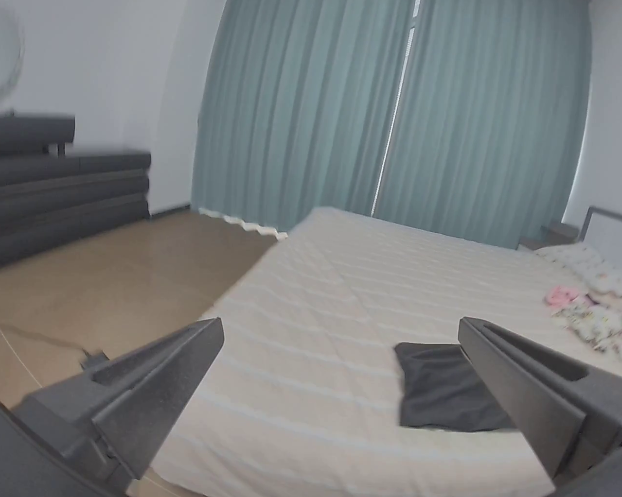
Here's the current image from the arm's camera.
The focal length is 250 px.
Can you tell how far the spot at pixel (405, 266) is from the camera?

~95 cm

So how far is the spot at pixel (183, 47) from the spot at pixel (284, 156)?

~120 cm

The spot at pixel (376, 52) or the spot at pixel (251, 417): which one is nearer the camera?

The spot at pixel (251, 417)

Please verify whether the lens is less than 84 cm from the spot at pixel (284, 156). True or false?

False

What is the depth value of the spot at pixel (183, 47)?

~143 cm

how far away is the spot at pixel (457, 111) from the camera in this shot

~148 cm

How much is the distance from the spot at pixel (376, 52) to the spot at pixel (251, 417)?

~210 cm

